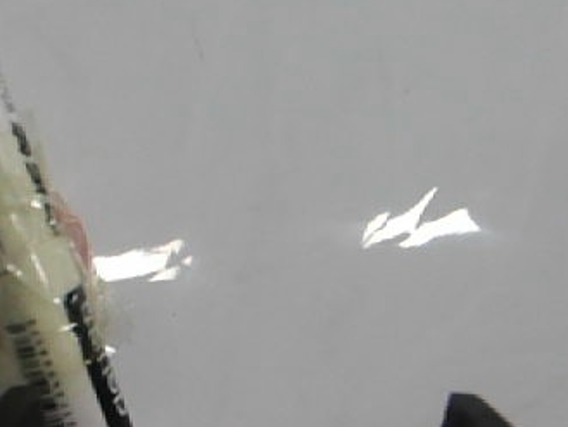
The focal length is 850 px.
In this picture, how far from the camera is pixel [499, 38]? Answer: Roughly 8.4 in.
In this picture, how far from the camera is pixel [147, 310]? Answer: Roughly 6.7 in.
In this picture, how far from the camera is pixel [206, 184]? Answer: Roughly 6.9 in.
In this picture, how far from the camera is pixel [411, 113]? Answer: Roughly 7.9 in.
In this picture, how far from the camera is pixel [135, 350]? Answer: Roughly 6.6 in.
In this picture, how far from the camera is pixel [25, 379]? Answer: Roughly 5.7 in.
